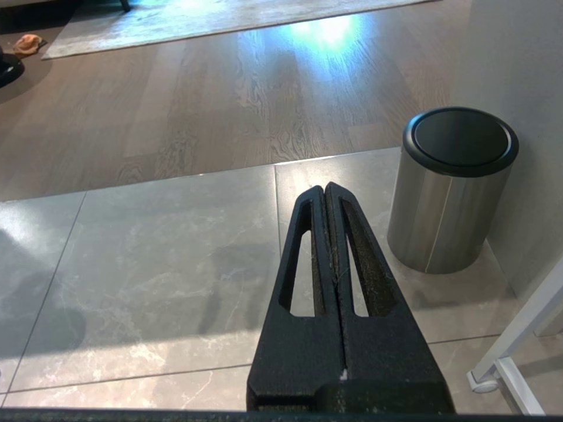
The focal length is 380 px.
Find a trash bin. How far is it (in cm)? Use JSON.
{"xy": [458, 153], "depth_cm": 67.0}
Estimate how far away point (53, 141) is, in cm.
132.7
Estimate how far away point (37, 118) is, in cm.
144.4
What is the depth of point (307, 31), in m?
1.655
